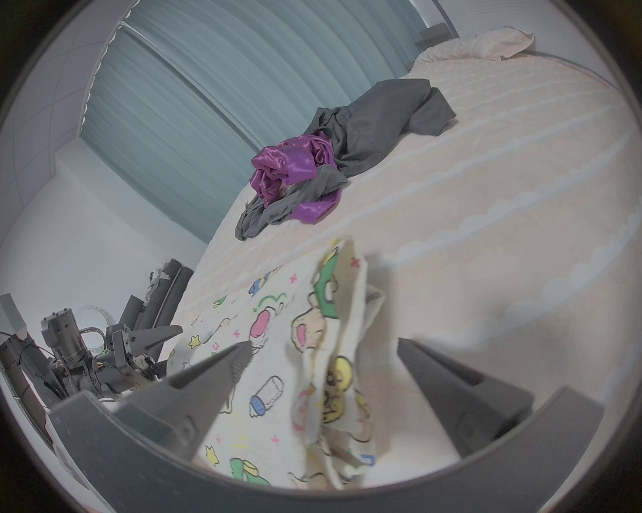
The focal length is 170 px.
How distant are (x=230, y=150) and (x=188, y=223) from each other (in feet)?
4.06

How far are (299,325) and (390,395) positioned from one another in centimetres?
7.5

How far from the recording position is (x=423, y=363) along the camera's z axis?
0.07 meters

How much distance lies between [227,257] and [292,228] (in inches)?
10.82

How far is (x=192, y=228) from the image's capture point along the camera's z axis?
2.01 meters

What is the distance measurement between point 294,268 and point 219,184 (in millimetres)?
1955

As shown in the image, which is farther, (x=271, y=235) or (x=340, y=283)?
(x=271, y=235)

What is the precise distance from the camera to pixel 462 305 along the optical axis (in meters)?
0.09

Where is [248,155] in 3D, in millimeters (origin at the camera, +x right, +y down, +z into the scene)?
(-665, -935, 1385)

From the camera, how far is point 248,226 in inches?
16.56

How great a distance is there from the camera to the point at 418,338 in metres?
0.10

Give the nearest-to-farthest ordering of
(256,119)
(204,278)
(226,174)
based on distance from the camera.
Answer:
(204,278) → (256,119) → (226,174)

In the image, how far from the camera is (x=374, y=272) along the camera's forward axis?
0.15 metres

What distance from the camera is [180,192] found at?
1598mm

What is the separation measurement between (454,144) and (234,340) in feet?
1.16

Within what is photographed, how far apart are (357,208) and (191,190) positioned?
2.17 metres

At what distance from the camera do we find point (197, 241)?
212.3 cm

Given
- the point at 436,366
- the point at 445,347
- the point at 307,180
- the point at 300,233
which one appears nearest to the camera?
the point at 436,366

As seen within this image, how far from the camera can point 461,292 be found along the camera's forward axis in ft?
0.31

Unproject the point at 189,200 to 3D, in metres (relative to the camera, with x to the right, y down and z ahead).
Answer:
(-1.564, -0.672, 1.700)

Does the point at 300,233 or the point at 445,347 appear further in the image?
the point at 300,233

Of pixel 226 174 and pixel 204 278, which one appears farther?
pixel 226 174

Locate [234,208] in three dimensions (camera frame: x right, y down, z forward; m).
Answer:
(-0.515, -0.287, 0.949)
